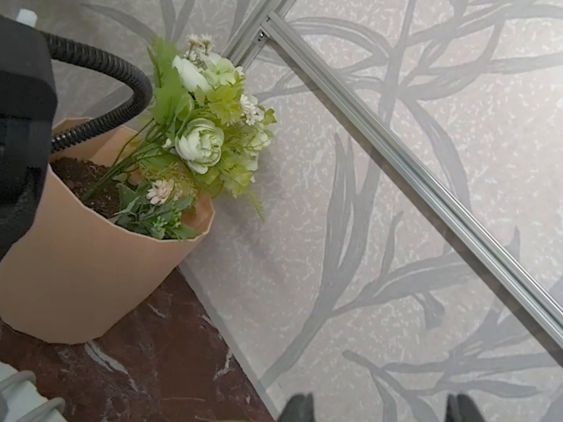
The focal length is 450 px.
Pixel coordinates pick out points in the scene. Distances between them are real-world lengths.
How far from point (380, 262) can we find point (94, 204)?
0.38 meters

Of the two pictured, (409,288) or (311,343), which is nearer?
(409,288)

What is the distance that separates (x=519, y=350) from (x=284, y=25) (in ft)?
1.85

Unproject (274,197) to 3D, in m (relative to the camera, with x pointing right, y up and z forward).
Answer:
(-0.005, 0.023, 0.757)

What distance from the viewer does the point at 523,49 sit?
0.53 meters

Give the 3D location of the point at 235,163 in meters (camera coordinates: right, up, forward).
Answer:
(-0.051, 0.057, 0.570)

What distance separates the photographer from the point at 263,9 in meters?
0.74

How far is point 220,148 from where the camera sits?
0.54m

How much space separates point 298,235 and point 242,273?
12.0 centimetres

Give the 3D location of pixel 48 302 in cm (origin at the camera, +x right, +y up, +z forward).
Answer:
(-23.3, -8.5, 54.1)

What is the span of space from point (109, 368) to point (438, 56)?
56.6 cm

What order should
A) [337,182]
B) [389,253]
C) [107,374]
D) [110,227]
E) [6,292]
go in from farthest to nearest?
[337,182] > [389,253] > [107,374] > [6,292] > [110,227]

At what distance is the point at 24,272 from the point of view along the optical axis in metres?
0.53

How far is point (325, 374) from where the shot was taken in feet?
2.29

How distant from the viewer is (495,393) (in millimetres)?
559

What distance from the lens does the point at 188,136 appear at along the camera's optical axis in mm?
520

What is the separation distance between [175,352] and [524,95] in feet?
1.89

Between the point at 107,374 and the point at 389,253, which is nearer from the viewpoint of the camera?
the point at 107,374

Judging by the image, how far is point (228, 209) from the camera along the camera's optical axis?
2.650 feet

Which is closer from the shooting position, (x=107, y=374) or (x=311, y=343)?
(x=107, y=374)

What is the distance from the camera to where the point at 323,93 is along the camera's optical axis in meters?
0.71

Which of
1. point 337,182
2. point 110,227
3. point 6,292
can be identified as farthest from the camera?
point 337,182

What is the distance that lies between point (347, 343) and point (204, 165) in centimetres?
32.7
